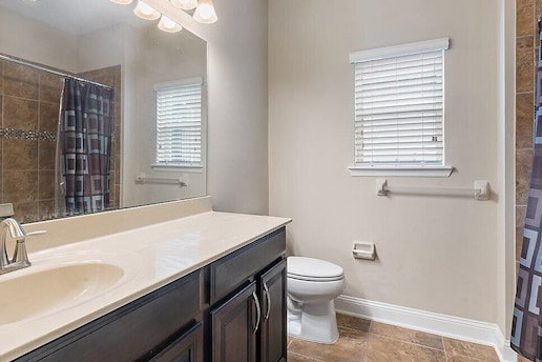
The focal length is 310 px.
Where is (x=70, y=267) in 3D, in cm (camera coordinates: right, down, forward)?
(-58, 25, 88)

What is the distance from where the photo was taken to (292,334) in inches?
84.2

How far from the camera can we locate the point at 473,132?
210cm

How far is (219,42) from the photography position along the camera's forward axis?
1934 millimetres

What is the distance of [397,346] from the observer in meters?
2.06

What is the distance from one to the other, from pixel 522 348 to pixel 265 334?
3.86ft

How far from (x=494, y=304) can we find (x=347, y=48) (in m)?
2.00

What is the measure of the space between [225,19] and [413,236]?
6.46 ft

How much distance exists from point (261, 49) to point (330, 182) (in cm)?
121

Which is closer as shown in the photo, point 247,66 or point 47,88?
point 47,88

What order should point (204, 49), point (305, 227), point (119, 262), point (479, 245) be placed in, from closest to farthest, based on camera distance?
point (119, 262), point (204, 49), point (479, 245), point (305, 227)

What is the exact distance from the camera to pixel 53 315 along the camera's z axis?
580 mm

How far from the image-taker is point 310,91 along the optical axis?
250 cm

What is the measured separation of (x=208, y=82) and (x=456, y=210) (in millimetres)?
1823

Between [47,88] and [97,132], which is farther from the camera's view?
[97,132]

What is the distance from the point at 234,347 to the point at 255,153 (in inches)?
60.0

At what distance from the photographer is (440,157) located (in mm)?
2188

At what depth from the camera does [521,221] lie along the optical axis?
1850 millimetres

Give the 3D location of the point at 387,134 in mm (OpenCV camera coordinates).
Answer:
(831, -342, 2299)

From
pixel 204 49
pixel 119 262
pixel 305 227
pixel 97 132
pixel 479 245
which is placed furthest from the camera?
pixel 305 227

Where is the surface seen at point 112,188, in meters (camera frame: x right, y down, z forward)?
(-0.68, 0.03, 1.28)

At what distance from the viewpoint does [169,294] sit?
827mm

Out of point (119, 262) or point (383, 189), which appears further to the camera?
point (383, 189)
